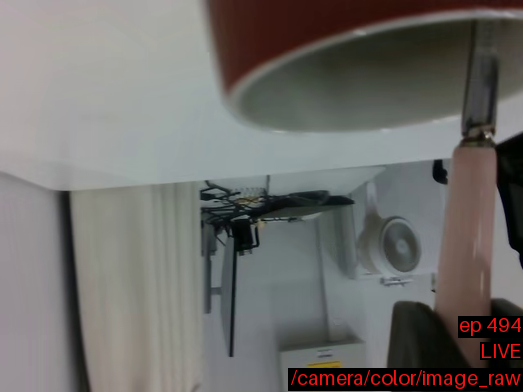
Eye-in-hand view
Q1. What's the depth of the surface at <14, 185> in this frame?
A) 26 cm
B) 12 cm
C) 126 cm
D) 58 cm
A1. D)

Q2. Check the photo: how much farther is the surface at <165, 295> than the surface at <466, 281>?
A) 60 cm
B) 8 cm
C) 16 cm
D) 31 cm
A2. A)

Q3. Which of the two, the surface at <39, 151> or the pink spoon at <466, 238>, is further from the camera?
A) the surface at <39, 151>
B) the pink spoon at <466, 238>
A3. A)

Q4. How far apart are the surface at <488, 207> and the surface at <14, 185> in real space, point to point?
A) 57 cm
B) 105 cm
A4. A)

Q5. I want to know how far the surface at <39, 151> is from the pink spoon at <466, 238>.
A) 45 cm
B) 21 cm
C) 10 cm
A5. A)

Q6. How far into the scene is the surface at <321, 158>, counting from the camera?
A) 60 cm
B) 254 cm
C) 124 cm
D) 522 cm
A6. A)

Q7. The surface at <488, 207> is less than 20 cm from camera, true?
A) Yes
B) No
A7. A)

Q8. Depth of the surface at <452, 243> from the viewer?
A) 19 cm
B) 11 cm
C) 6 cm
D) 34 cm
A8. B)

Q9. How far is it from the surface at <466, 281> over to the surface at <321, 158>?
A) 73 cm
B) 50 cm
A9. B)

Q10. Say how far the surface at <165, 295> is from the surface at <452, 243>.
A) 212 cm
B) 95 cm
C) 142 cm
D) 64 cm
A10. D)

